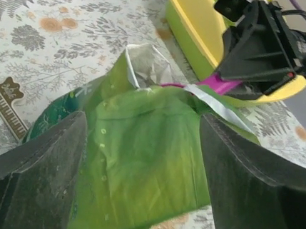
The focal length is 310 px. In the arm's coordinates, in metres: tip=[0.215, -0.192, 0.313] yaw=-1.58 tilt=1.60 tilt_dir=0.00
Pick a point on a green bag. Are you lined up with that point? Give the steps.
Green bag: pixel (144, 148)
Where the gripper would land if lowered straight down: (83, 194)
Offset right in the image ≈ 0.034 m
Offset up in the image ≈ 0.029 m
Image right, in the arm's axes = (cos(yaw), sin(yaw)) = (cos(-1.58), sin(-1.58)) = (-0.009, -1.000)
Image up, in the arm's axes = (-sin(yaw), cos(yaw)) = (1.000, -0.009)
Move = offset right × image right + offset up × image up = 0.034 × (-0.009, -1.000) + 0.029 × (1.000, -0.009) = (0.029, -0.034) m
Goal = tip + move = (0.215, -0.192) + (0.029, -0.034) = (0.244, -0.226) m
Distance to move = √(0.029² + (-0.034)²) = 0.045 m
Lined up (within 0.02 m)? 0.045 ≥ 0.02, so no
